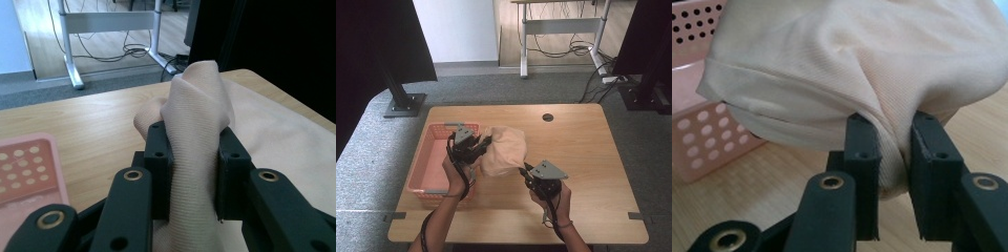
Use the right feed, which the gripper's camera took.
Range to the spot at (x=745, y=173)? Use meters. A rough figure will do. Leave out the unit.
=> 0.29
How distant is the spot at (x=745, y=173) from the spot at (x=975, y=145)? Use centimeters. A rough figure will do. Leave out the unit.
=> 25
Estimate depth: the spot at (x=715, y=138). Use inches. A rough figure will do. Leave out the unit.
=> 11
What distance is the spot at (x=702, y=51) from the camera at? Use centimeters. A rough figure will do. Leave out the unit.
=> 42
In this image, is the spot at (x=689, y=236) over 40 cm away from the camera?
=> No
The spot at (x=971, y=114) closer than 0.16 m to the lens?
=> No
